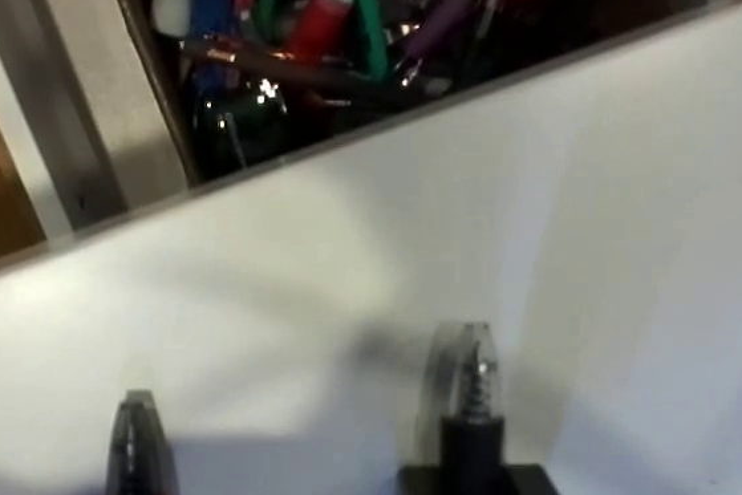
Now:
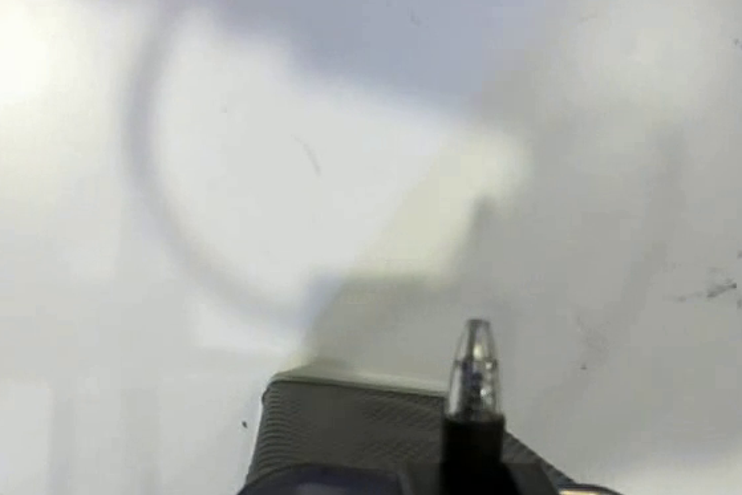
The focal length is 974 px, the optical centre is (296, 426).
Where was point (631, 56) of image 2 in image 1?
out of view
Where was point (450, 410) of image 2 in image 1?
moved
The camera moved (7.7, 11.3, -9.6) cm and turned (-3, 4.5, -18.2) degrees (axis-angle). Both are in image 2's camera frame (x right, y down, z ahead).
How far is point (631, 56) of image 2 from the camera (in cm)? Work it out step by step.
Same point in image 1: out of view, so can't triangulate
Depth by eye ≈ 28.2 cm
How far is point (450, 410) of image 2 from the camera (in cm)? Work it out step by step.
Same point in image 1: it moved, so can't triangulate
Depth by eye ≈ 16.0 cm
